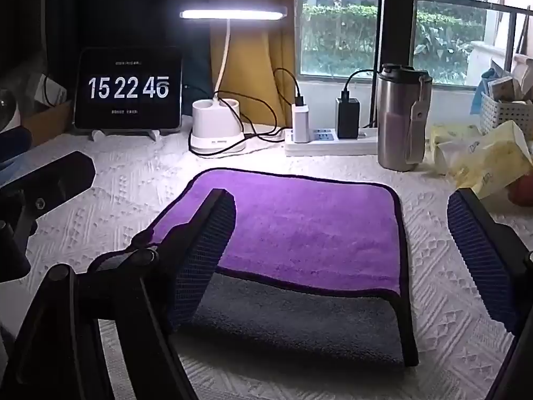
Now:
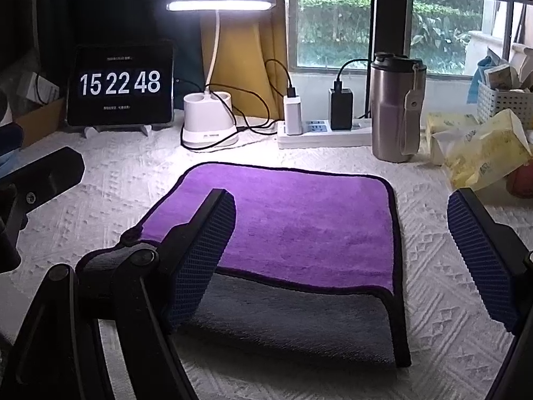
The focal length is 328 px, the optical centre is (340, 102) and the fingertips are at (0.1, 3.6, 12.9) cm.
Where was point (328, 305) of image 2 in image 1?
[337, 308]
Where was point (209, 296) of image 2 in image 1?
[221, 298]
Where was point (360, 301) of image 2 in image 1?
[368, 304]
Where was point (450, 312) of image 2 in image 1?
[454, 315]
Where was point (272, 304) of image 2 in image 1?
[283, 306]
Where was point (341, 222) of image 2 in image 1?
[348, 228]
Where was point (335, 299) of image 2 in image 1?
[344, 301]
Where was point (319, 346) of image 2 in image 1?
[329, 347]
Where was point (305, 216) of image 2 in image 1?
[313, 222]
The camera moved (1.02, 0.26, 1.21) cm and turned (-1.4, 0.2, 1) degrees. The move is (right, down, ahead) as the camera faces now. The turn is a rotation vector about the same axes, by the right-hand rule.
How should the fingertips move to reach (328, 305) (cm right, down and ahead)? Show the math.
In image 1: (337, 308)
Lens distortion: too large to triangulate
Depth by eye: about 23.6 cm
Right of the camera: about -1.0 cm
Down from the camera: about 17.0 cm
Offset = (right, down, depth) - fingertips = (-1.0, 17.0, 23.6) - (0.1, 3.6, 12.9) = (-1.1, 13.4, 10.7) cm
Between the fingers? no
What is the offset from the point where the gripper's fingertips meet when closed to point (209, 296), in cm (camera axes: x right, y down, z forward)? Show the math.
In image 1: (221, 298)
Lens distortion: too large to triangulate
Depth by eye: about 22.9 cm
Right of the camera: about -11.3 cm
Down from the camera: about 16.6 cm
Offset = (right, down, depth) - fingertips = (-11.3, 16.6, 22.9) - (0.1, 3.6, 12.9) = (-11.4, 13.0, 10.0) cm
Between the fingers? no
